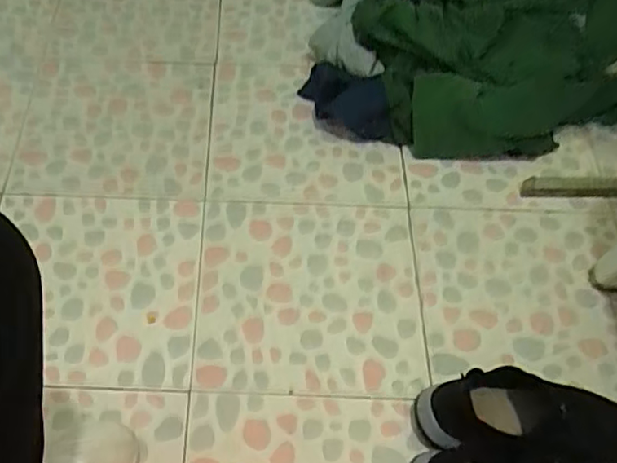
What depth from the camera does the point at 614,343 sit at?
799mm

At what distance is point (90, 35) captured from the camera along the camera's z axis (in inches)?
40.42

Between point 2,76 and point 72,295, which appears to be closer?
point 72,295

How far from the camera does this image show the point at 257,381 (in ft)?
2.384

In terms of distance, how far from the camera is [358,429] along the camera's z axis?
69.9cm

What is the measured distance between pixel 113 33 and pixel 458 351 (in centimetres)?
75.1

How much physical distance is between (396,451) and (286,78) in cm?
64.2

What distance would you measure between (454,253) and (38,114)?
66.6cm

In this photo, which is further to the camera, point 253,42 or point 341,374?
point 253,42

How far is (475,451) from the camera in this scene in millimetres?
643

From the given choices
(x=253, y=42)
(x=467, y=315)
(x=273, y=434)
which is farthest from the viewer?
(x=253, y=42)

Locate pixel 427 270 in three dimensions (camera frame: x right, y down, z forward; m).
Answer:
(0.160, 0.057, 0.851)

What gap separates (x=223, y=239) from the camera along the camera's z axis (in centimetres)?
83.7

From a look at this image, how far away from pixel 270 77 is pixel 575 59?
46.7cm

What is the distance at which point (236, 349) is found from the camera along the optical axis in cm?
74.5

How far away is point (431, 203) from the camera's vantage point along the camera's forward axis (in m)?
0.921

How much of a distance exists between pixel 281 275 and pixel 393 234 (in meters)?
0.180

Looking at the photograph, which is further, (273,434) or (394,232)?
(394,232)

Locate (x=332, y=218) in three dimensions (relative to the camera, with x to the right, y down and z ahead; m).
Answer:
(0.031, -0.016, 0.886)

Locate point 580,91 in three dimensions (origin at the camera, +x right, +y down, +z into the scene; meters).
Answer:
(0.407, -0.205, 1.003)

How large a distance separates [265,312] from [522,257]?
0.370m

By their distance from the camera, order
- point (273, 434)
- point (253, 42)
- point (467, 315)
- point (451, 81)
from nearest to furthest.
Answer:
point (273, 434)
point (467, 315)
point (451, 81)
point (253, 42)

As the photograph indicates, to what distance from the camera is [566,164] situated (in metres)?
0.996
